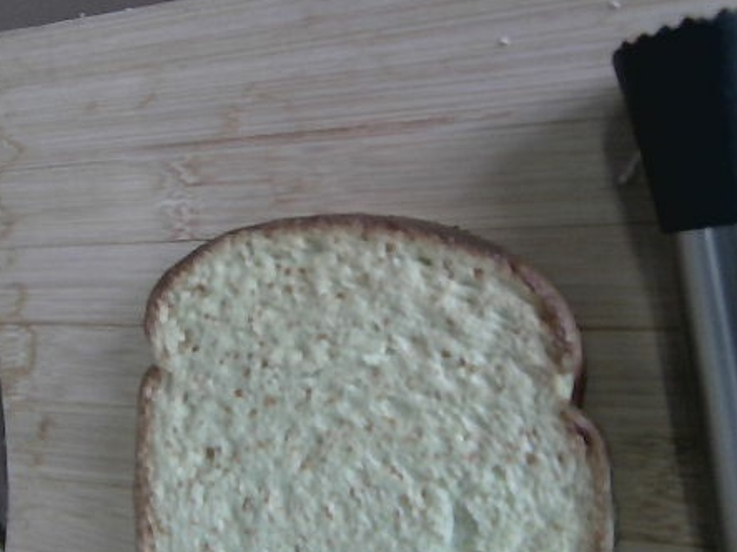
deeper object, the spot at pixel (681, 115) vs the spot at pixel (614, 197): the spot at pixel (614, 197)
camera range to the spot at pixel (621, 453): 16.7 cm
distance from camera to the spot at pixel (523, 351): 15.5 cm
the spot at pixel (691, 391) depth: 16.2 cm
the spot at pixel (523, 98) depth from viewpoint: 16.9 cm
